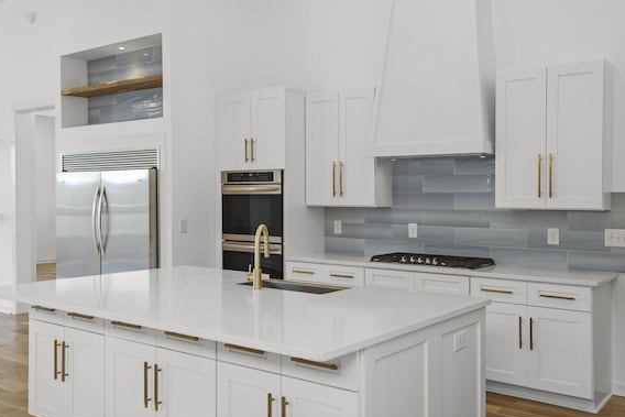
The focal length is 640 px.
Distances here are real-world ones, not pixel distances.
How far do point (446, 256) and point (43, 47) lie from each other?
15.7ft

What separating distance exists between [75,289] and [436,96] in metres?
2.80

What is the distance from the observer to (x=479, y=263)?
4.62 metres

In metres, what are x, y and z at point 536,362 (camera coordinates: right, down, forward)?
(1.47, 1.01, 4.18)

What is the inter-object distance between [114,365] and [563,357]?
2.75 meters

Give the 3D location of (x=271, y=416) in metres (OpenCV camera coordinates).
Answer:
(-0.16, 0.81, 2.49)

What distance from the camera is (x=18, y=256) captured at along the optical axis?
7.21m

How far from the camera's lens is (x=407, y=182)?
211 inches

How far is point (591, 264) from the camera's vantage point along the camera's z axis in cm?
449

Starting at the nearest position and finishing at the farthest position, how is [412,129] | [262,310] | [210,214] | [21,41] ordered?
[262,310], [412,129], [210,214], [21,41]

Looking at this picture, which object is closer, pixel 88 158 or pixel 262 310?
pixel 262 310

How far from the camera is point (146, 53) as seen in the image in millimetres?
6192

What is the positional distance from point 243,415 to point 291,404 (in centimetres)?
27

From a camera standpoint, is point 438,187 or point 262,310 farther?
point 438,187

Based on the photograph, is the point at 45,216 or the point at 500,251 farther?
the point at 45,216

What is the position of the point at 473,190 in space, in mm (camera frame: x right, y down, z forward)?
(1267, -139, 4993)

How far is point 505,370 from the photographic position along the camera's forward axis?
4.32 meters

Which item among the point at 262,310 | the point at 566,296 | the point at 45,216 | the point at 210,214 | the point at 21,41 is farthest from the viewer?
the point at 45,216

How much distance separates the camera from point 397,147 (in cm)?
485

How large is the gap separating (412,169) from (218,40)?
7.36 ft

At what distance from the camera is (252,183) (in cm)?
559

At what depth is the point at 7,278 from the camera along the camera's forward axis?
7334 millimetres

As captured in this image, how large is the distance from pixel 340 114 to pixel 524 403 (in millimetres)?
2643
